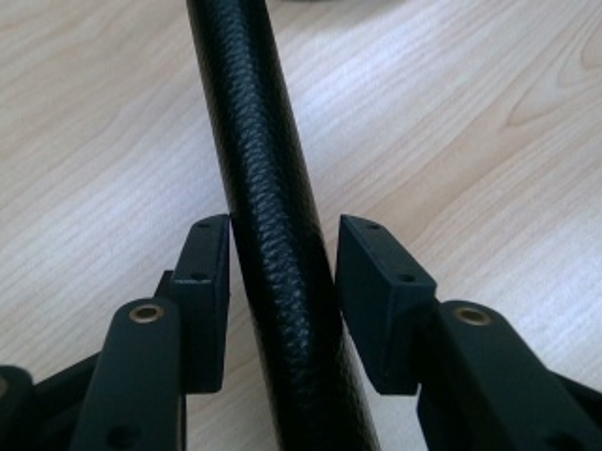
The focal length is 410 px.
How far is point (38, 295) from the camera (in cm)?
19.0
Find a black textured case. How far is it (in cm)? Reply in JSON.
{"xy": [320, 414], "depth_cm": 8.8}
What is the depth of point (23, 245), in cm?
19.7
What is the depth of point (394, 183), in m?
0.186
